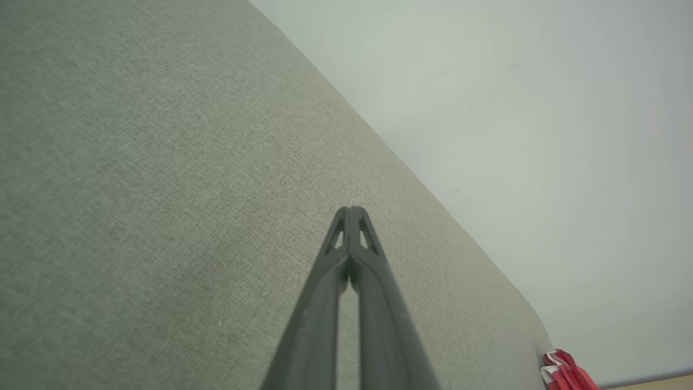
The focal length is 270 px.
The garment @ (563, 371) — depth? Looks like 399 mm.
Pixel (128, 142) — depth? Looks like 149 mm.
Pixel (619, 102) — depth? Looks like 486 mm.
